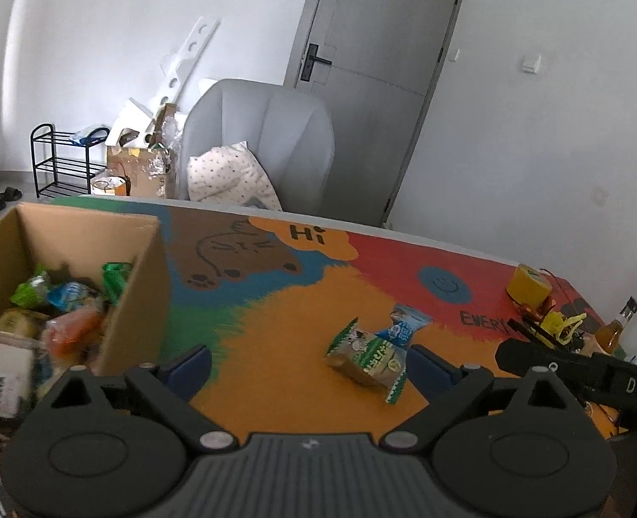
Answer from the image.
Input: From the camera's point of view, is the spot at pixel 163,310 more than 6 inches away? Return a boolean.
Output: True
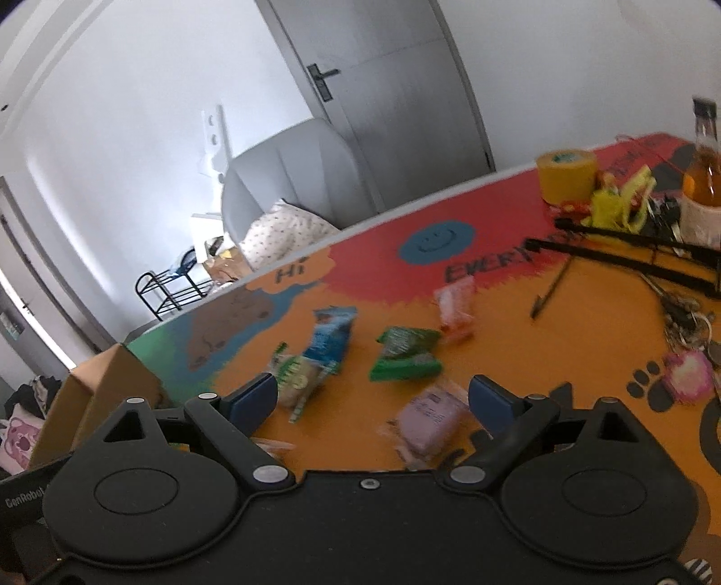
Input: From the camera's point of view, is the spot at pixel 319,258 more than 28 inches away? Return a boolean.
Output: False
